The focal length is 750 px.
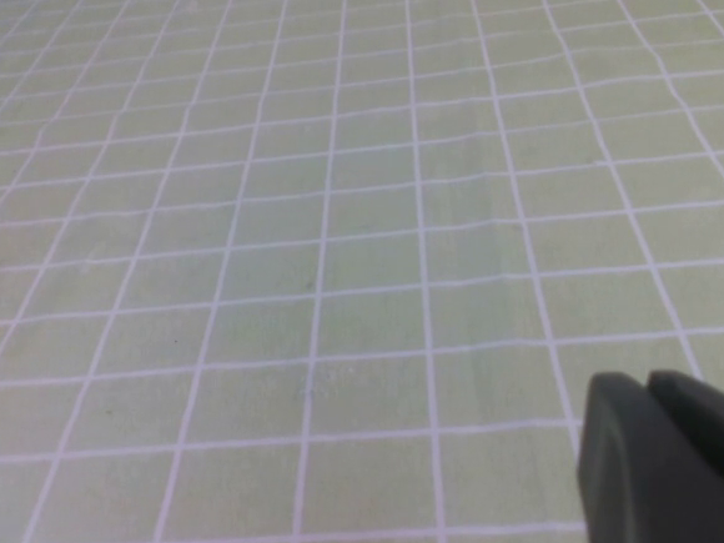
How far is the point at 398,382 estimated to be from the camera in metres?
0.319

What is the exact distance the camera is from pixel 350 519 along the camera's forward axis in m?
0.271

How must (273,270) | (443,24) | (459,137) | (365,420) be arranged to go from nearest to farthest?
(365,420)
(273,270)
(459,137)
(443,24)

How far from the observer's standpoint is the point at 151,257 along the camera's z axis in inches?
16.21

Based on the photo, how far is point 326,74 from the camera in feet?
1.856

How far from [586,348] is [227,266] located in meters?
0.185

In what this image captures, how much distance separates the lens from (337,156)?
1.542 feet

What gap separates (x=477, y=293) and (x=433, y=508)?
0.384 ft

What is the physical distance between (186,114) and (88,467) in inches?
11.99

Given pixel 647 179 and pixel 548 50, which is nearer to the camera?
pixel 647 179

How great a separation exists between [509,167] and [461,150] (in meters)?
0.035

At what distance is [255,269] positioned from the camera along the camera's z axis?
0.392m

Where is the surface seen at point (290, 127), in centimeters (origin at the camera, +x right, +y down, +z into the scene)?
(-4.8, -9.6, 50.7)

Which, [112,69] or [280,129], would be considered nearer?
[280,129]

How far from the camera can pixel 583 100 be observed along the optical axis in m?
0.483

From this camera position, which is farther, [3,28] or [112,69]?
[3,28]

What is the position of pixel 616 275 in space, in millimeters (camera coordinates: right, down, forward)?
(118, 2, 354)

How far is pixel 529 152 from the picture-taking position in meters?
0.444

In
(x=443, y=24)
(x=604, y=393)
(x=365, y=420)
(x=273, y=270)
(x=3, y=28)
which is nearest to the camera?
(x=604, y=393)

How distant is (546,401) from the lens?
302 millimetres

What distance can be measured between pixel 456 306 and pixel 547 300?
0.041m

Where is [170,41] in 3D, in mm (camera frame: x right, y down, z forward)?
(-163, -195, 653)

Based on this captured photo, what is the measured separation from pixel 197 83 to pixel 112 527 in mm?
384
